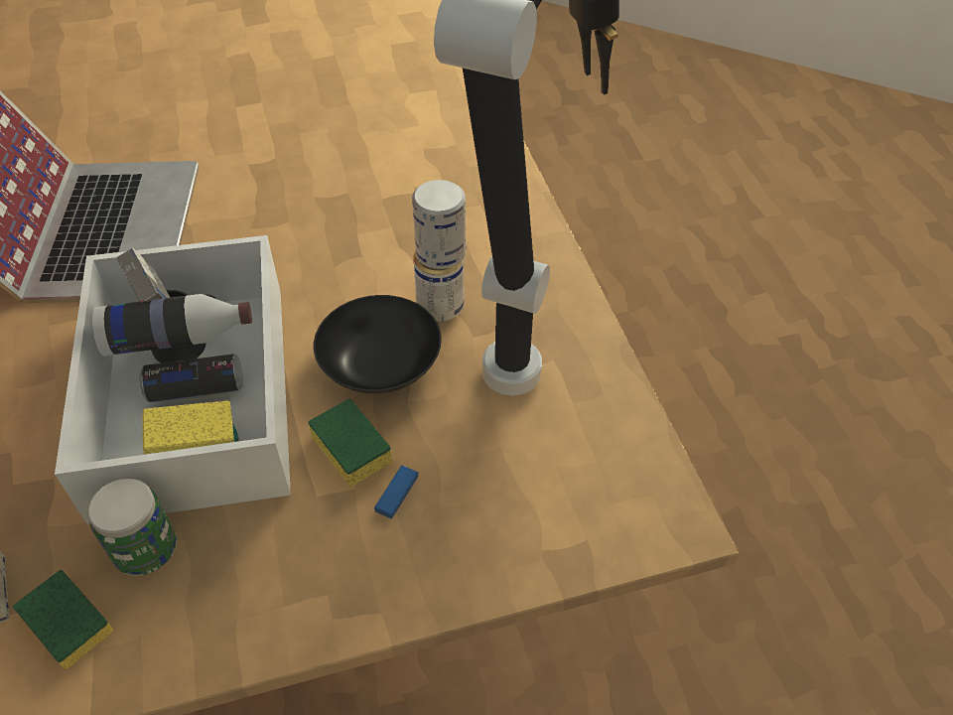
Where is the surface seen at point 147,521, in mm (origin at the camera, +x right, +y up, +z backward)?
(-386, -193, -1066)

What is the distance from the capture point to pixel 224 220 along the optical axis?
1.550 meters

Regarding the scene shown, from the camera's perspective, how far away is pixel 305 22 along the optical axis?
77.32 inches

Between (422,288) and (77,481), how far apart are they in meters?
0.537

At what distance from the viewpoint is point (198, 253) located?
1340mm

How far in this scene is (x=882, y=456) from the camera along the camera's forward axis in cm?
212.2

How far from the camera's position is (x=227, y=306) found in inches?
49.03

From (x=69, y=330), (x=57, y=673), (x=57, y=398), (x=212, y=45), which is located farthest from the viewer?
(x=212, y=45)

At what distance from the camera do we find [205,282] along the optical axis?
1.386m

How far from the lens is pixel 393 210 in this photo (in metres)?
1.568

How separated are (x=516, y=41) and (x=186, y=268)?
2.512 feet

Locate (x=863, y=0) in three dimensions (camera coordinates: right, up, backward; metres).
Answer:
(1.249, 1.153, -2.933)

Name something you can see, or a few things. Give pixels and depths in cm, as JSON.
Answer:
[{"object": "can", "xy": [440, 290], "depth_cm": 134.2}, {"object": "bowl", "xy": [377, 344], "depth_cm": 136.5}]

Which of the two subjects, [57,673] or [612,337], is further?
[612,337]

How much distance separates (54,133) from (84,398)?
0.752 meters

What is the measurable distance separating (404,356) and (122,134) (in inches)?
30.77

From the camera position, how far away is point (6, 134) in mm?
1493

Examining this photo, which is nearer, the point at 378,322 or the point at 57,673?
the point at 57,673
